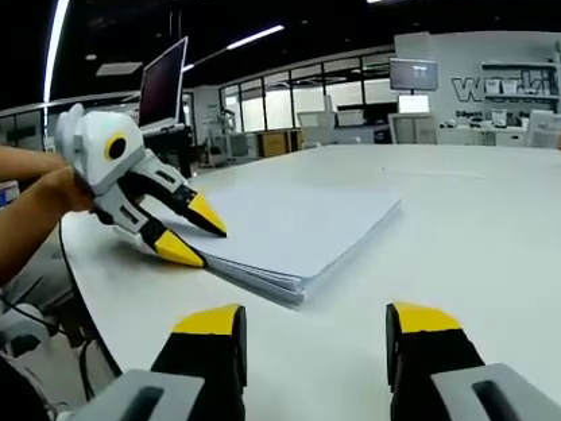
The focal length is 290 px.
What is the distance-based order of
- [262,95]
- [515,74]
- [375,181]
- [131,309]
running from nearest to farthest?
[131,309]
[375,181]
[515,74]
[262,95]

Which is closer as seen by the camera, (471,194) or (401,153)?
(471,194)

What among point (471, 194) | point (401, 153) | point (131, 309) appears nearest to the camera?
point (131, 309)

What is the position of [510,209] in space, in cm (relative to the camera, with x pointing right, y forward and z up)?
(29.1, 27.6, -0.6)

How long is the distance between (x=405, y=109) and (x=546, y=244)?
307.2 centimetres

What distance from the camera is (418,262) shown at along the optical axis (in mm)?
215

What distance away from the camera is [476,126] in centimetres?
230.3

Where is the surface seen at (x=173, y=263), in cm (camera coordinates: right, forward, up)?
(-10.9, 27.2, -5.5)

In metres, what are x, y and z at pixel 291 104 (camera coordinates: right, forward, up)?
(0.203, 5.434, 2.125)

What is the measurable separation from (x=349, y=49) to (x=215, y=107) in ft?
9.97

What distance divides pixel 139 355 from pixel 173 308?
0.180ft

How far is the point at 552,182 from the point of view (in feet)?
1.12

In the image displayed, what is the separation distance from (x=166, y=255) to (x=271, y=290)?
11.1 cm

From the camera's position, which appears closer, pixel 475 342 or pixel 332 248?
pixel 475 342

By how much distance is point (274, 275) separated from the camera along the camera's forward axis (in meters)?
0.20

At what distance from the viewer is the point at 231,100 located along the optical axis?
18.264 ft

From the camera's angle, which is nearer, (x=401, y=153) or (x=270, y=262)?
(x=270, y=262)

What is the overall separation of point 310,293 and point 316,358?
0.06m

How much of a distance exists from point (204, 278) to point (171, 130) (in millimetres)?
538

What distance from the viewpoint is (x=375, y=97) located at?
16.615 feet

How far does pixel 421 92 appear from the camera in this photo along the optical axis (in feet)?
9.34

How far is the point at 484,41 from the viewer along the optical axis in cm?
331.7

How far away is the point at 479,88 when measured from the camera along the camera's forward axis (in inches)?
145.80
